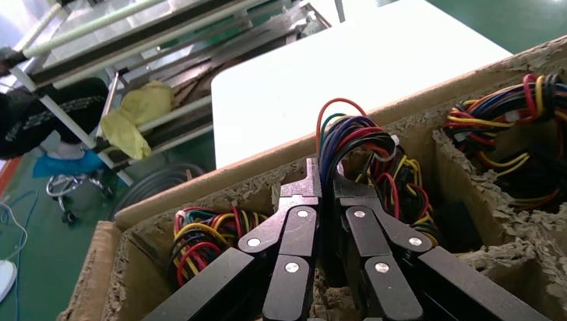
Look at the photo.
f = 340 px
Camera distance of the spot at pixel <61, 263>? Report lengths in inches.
69.5
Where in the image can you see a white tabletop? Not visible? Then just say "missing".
<342, 79>
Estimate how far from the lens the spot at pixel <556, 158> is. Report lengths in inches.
7.4
